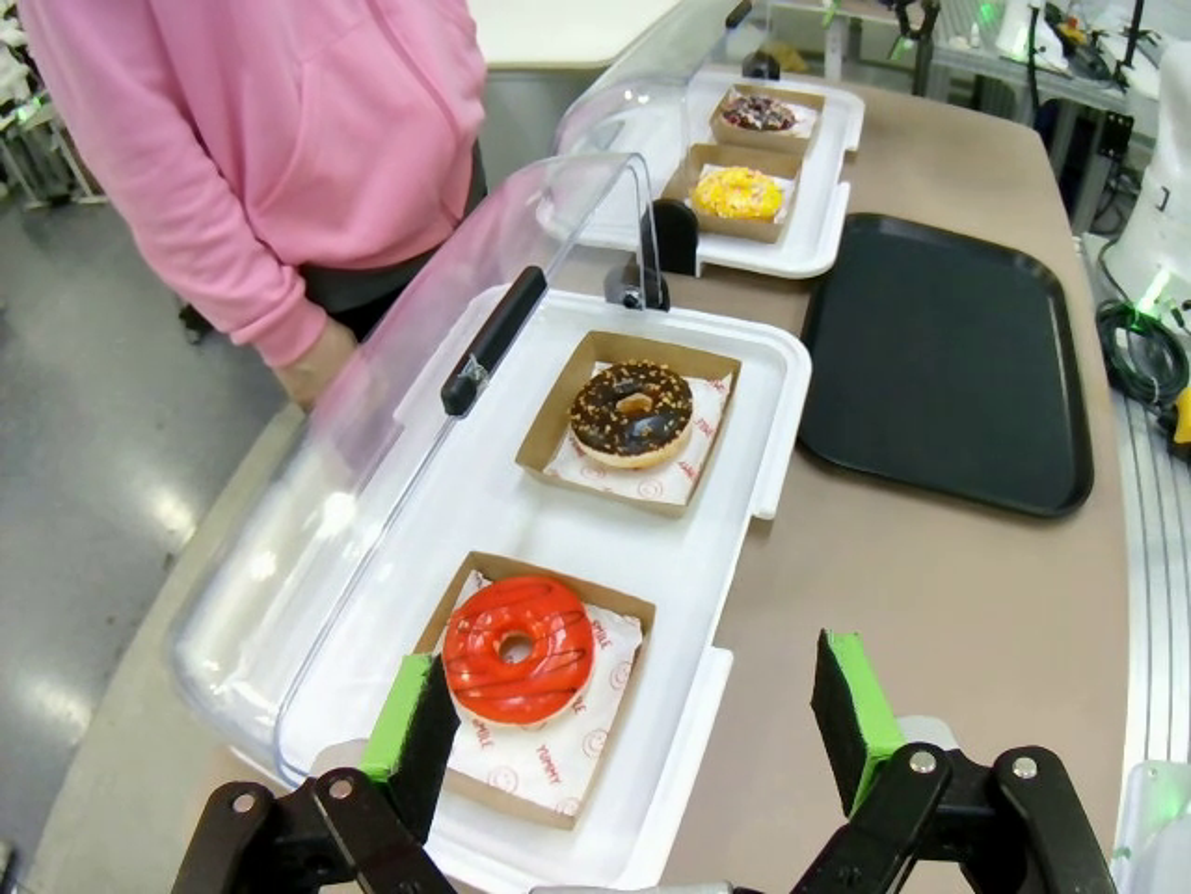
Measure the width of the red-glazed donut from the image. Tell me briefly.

Probably around 9cm.

